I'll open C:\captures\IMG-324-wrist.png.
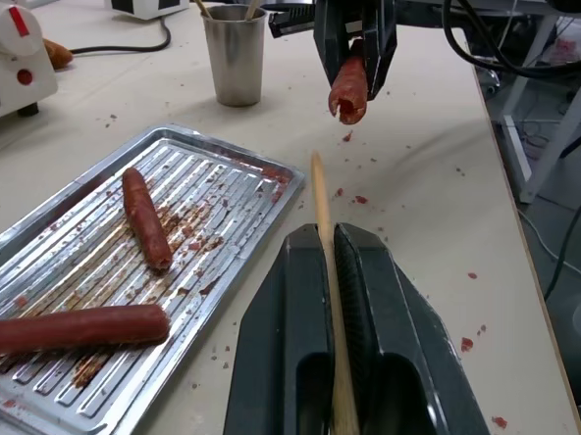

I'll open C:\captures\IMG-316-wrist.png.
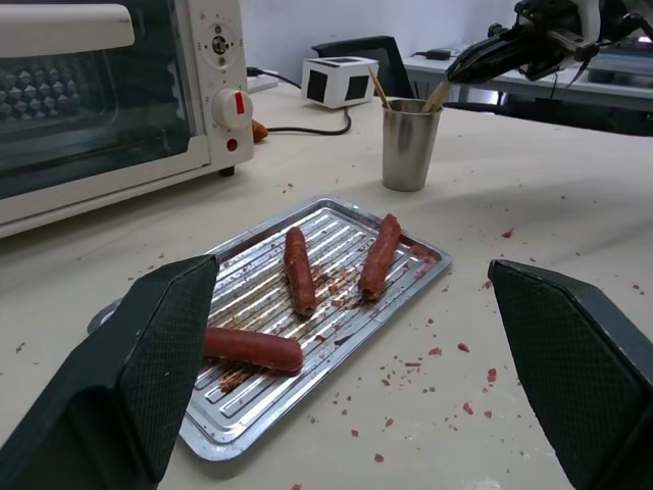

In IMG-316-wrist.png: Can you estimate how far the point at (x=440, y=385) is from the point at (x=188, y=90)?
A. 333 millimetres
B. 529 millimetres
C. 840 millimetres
A
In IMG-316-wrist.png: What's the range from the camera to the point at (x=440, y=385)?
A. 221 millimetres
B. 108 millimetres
A
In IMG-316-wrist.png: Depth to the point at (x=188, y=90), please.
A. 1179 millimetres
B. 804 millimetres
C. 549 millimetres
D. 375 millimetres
D
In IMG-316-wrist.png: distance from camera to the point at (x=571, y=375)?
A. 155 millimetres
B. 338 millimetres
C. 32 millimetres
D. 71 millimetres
D
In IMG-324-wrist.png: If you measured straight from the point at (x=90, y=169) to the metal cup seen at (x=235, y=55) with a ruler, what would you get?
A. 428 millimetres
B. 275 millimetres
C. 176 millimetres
C
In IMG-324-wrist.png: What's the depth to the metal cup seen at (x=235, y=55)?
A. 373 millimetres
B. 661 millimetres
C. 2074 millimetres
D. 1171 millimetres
A
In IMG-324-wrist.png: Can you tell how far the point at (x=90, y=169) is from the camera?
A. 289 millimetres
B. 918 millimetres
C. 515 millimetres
A
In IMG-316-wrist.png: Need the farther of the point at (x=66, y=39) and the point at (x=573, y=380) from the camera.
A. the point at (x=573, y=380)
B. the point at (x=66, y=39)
B
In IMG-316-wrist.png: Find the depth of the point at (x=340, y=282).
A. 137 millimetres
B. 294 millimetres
B
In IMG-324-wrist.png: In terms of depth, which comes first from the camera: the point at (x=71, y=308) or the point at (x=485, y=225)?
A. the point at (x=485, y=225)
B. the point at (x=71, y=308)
B
